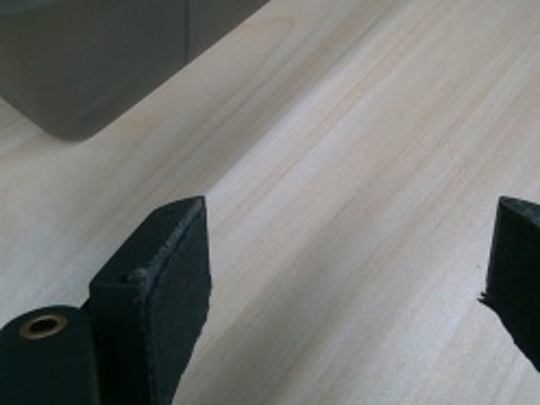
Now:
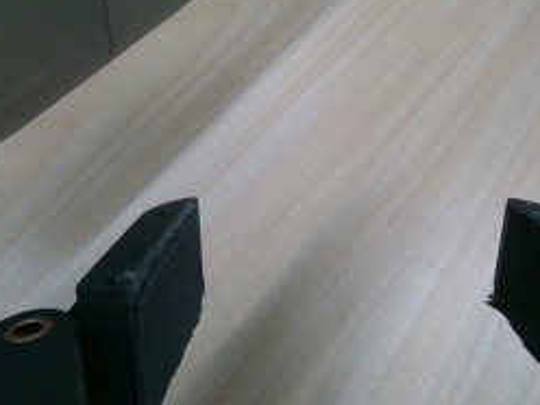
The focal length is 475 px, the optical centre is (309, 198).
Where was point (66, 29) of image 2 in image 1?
[153, 39]
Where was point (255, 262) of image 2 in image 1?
[315, 256]
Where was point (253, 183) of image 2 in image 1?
[312, 184]
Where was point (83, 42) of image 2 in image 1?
[165, 51]
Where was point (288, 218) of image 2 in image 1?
[345, 217]
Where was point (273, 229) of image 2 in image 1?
[331, 227]
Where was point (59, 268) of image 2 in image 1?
hidden
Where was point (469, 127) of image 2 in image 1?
[513, 137]
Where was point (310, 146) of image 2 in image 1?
[364, 151]
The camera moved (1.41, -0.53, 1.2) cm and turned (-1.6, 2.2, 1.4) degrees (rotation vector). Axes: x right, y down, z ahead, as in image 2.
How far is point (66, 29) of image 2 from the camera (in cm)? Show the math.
Match in image 1: (153, 39)
Lens distortion: small
Without the rotation = (153, 39) rotated by (1.6, -2.2, -1.4) degrees = (127, 26)
Shift in x = 127 − 66 = 61 px
Pixels from centre = 127 − 309 = -182 px
Depth = (focal length × move right − pixels from centre × move ahead) / shift = (475 × 1.41 − (-182) × 1.2) / 61 = (669.75 − (-218.4)) / 61 = 888.15 / 61 = 14.6 cm
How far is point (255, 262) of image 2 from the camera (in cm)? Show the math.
Match in image 1: (315, 256)
Lens distortion: small
Without the rotation = (315, 256) rotated by (1.6, -2.2, -1.4) degrees = (298, 243)
Shift in x = 298 − 255 = 43 px
Pixels from centre = 298 − 309 = -11 px
Depth = (focal length × move right − pixels from centre × move ahead) / shift = (475 × 1.41 − (-11) × 1.2) / 43 = (669.75 − (-13.2)) / 43 = 682.95 / 43 = 15.9 cm
